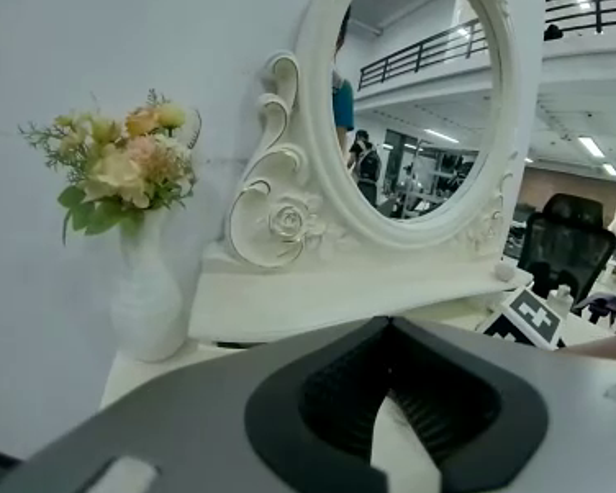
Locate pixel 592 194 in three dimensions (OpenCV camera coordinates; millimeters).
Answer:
(5250, -775, 2601)

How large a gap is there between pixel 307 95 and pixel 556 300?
0.715 m

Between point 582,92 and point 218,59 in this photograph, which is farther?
point 582,92

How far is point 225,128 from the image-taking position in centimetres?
34.5

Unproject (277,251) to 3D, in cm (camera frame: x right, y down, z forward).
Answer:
(-4.7, 0.8, 39.8)

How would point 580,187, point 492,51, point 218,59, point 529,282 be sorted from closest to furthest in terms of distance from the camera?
point 218,59, point 492,51, point 529,282, point 580,187

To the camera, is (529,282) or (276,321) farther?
(529,282)

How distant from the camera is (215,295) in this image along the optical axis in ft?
1.141

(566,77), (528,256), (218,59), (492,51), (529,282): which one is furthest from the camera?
(566,77)

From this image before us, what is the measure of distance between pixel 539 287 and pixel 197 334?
1.520 m

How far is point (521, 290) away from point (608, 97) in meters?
3.416

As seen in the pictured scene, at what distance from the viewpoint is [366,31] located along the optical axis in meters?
0.315

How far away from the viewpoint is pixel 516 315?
0.552 feet

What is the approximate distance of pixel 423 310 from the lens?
50.9 cm

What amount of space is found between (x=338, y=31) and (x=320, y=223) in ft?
0.987

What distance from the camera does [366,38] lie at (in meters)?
0.322

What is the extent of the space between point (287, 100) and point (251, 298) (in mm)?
275

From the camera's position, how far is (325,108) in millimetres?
322

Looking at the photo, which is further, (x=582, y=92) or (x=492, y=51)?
(x=582, y=92)

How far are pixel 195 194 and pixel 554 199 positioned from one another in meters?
1.624

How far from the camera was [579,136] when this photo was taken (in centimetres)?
206.7

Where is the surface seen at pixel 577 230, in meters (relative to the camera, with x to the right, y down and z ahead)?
(1.354, -0.021, 0.788)

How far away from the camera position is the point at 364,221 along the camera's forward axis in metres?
0.410
